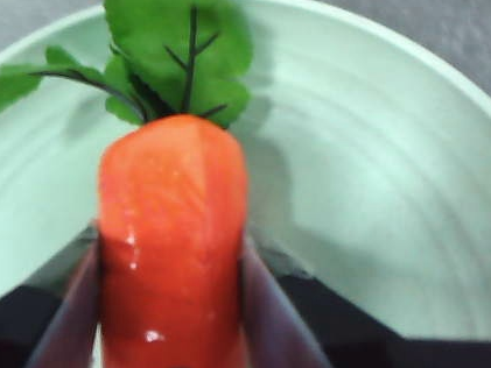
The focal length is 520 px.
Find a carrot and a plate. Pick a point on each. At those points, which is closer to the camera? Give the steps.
Carrot: at (174, 177), depth ≈ 11.8 cm
Plate: at (393, 175), depth ≈ 14.6 cm
Depths: 11.8 < 14.6
Closer to the camera: carrot
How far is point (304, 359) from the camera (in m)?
0.084
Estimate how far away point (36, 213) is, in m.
0.176
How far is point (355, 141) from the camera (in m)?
0.153
